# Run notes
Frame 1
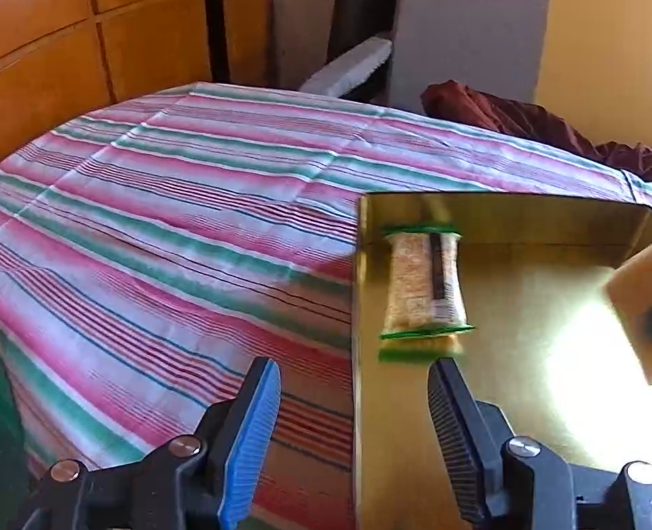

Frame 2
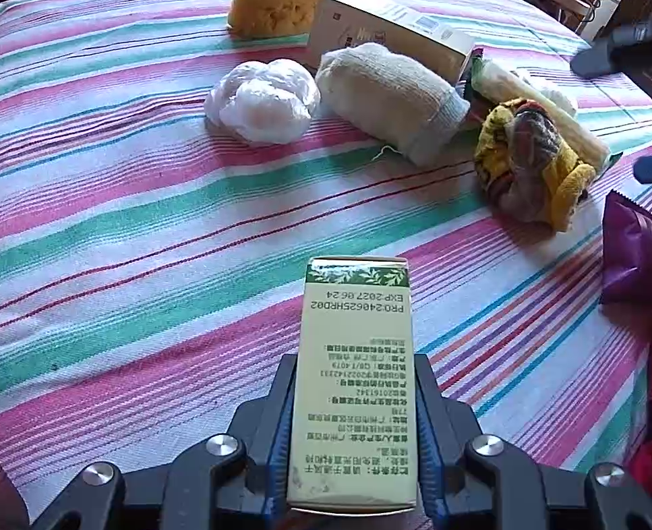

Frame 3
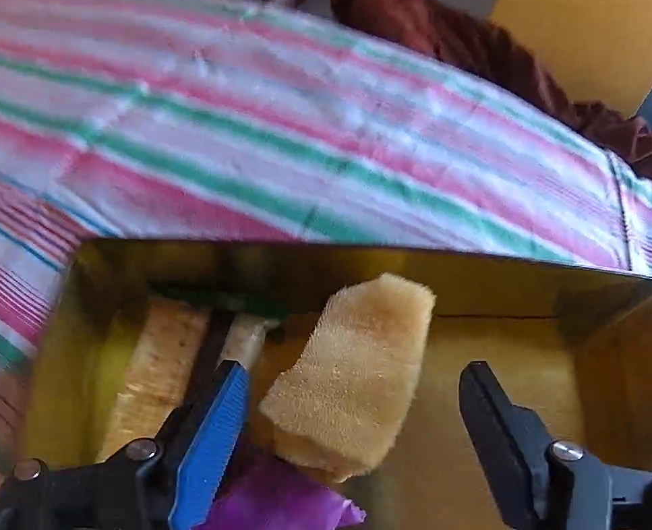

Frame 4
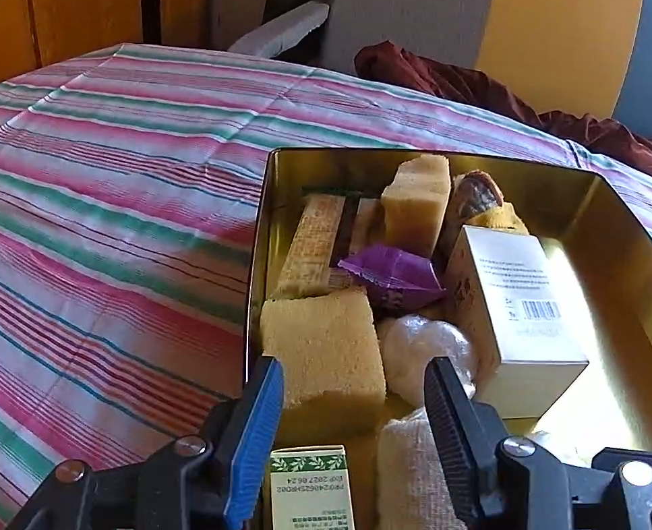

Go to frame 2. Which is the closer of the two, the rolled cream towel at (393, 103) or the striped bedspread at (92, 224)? The striped bedspread
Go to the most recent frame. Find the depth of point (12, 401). About 180 mm
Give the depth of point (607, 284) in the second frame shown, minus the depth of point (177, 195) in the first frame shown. -235 mm
